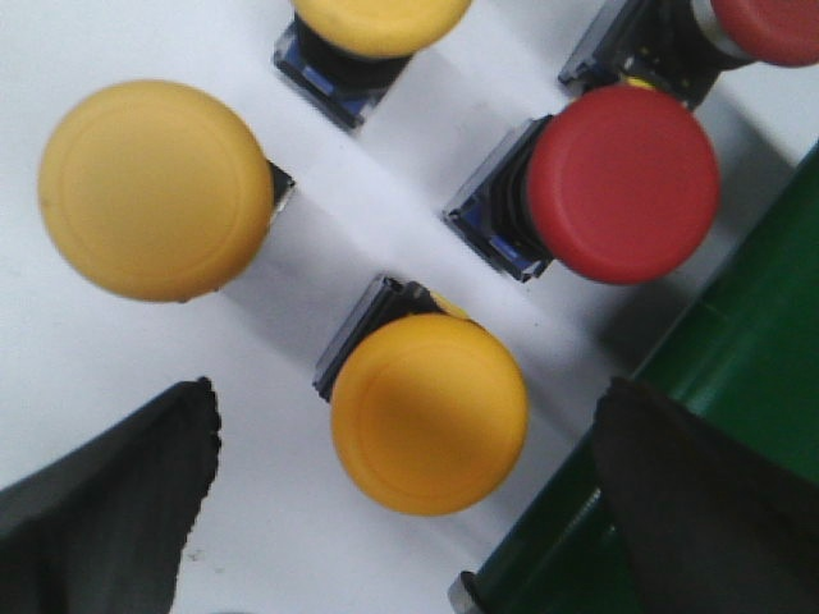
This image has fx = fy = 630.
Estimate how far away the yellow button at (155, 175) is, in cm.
10.7
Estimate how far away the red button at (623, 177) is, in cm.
12.2
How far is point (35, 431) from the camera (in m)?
0.177
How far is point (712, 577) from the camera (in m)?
0.079
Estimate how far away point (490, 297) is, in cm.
19.5
